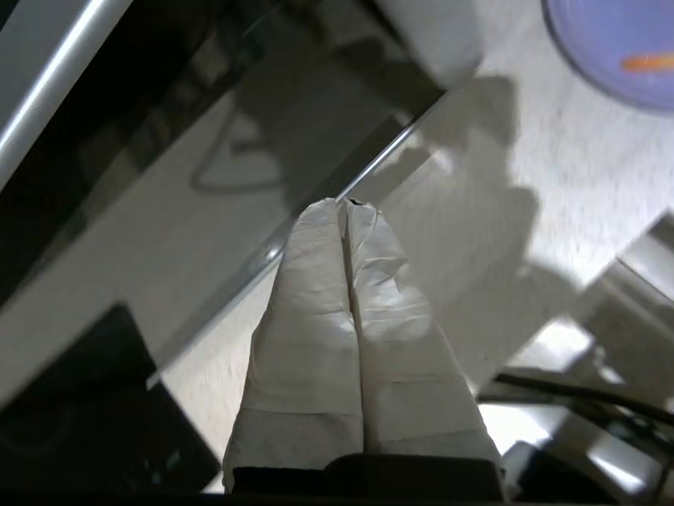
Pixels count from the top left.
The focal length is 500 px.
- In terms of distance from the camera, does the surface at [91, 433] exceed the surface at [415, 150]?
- Yep.
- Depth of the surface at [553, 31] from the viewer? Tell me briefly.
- Around 35.8 cm.
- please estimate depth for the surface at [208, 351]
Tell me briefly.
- Looks like 45.7 cm.
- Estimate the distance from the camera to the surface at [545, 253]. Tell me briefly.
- Close to 36.0 cm.
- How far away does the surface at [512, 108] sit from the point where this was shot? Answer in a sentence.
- That's 36.7 cm.
